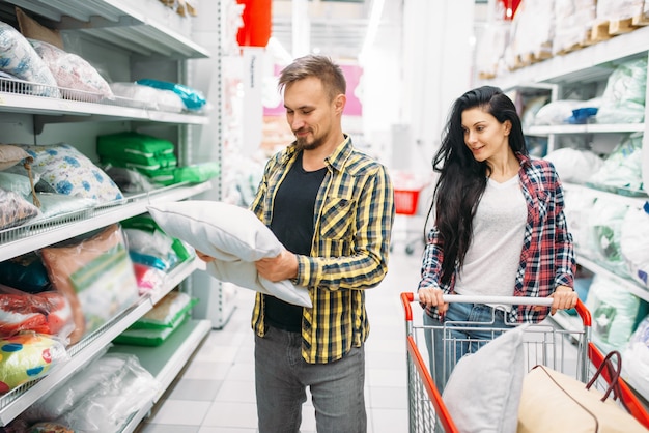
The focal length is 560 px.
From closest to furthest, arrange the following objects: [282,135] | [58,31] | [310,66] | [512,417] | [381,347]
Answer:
[512,417] < [310,66] < [58,31] < [381,347] < [282,135]

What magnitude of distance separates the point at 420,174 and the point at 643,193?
4763 millimetres

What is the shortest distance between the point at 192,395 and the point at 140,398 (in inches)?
22.8

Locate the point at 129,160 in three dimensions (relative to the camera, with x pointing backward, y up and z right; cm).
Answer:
(-330, 33, -116)

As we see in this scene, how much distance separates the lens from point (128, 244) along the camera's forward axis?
9.77 feet

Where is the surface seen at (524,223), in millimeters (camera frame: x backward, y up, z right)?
(-1958, -24, 700)

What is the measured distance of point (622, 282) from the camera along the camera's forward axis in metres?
3.25

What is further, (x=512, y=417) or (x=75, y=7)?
(x=75, y=7)

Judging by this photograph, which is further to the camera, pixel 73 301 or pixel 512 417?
pixel 73 301

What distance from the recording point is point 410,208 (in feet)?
22.8

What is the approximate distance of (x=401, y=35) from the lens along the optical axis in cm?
1424

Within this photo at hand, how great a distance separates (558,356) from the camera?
3783mm

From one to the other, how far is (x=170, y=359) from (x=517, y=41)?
13.2ft

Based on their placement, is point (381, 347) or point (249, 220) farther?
point (381, 347)

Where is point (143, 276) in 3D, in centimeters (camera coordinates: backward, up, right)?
(-297, -32, -96)

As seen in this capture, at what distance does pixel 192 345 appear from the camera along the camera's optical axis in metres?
3.60

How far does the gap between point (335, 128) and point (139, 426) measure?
6.54 feet

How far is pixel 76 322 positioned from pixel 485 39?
5344 millimetres

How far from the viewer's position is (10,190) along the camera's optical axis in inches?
75.7

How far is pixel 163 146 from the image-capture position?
11.4ft

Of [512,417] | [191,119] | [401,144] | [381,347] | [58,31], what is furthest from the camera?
[401,144]

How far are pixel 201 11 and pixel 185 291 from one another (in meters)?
2.01

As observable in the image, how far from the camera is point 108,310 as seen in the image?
96.9 inches
